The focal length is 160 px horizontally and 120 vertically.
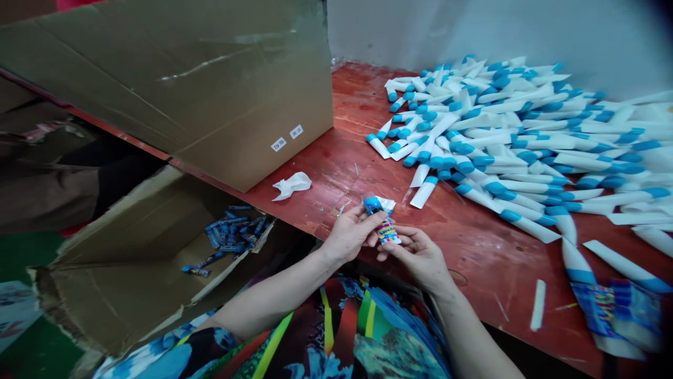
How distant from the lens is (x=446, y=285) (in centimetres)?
23.8

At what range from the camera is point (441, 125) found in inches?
17.53

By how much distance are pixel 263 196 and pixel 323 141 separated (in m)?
0.282

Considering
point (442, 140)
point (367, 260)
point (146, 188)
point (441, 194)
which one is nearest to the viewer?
point (367, 260)

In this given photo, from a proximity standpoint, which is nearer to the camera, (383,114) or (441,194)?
(441,194)

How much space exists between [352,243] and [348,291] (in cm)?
17.3

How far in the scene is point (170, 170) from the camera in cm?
52.4

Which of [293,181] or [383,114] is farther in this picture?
[383,114]

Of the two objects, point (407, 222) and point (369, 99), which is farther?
point (369, 99)

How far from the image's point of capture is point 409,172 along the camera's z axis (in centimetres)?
44.5

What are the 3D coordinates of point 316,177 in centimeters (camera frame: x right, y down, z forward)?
(-3.4, -4.1, 44.8)

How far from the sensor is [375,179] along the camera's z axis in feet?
1.433

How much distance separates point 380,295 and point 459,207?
0.312 metres

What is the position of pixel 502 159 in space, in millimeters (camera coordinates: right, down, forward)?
(417, -95, 393)

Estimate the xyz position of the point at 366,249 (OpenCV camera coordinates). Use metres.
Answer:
(0.079, 0.168, 0.350)

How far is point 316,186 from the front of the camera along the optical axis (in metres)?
0.437

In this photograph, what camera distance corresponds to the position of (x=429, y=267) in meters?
0.242

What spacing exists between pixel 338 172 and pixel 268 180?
0.631 feet

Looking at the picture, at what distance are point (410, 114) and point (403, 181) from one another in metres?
0.291

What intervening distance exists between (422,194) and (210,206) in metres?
0.823

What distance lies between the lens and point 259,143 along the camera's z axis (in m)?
0.353

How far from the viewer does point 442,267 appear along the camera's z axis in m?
0.244

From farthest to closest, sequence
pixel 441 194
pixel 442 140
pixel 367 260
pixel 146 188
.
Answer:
pixel 146 188 > pixel 442 140 > pixel 441 194 > pixel 367 260
